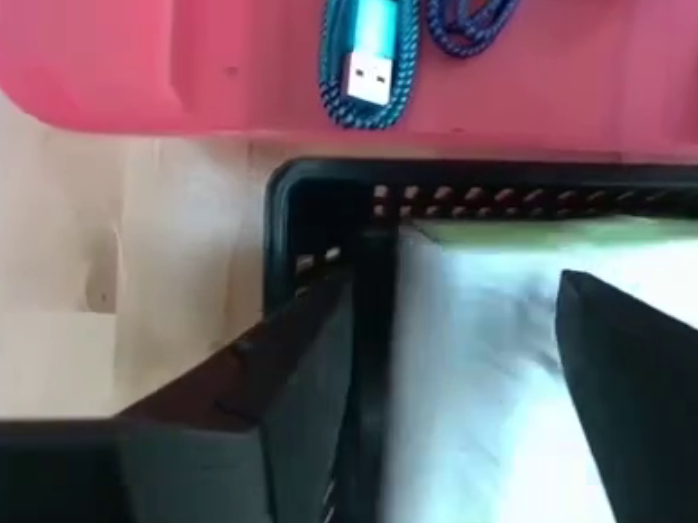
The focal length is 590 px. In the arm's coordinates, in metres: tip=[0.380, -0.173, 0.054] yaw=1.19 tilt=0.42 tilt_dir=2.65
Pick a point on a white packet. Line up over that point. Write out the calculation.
White packet: at (466, 329)
Going straight down, the gripper lands at: (467, 302)
Error right in the picture ≈ 0.000 m
Error up in the picture ≈ -0.005 m
Picture right, in the arm's axes = (cos(yaw), sin(yaw)) = (cos(1.19), sin(1.19)) = (0.372, 0.928)
Picture up, in the arm's axes = (-sin(yaw), cos(yaw)) = (-0.928, 0.372)
Move = error right × picture right + error up × picture up = 0.000 × (0.372, 0.928) + (-0.005) × (-0.928, 0.372) = (0.005, -0.002) m
Goal = tip + move = (0.380, -0.173) + (0.005, -0.002) = (0.385, -0.175) m
Distance to move = √(0.005² + (-0.002)²) = 0.005 m
Already lined up (within 0.02 m)? 0.005 < 0.02, so yes
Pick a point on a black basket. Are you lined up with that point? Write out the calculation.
Black basket: at (309, 202)
Going straight down, the gripper lands at: (467, 302)
Error right in the picture ≈ -0.031 m
Error up in the picture ≈ 0.018 m
Picture right, in the arm's axes = (cos(yaw), sin(yaw)) = (cos(1.19), sin(1.19)) = (0.372, 0.928)
Picture up, in the arm's axes = (-sin(yaw), cos(yaw)) = (-0.928, 0.372)
Move = error right × picture right + error up × picture up = -0.031 × (0.372, 0.928) + 0.018 × (-0.928, 0.372) = (-0.028, -0.022) m
Goal = tip + move = (0.380, -0.173) + (-0.028, -0.022) = (0.352, -0.195) m
Distance to move = √((-0.028)² + (-0.022)²) = 0.036 m
Lined up (within 0.02 m)? 0.036 ≥ 0.02, so no
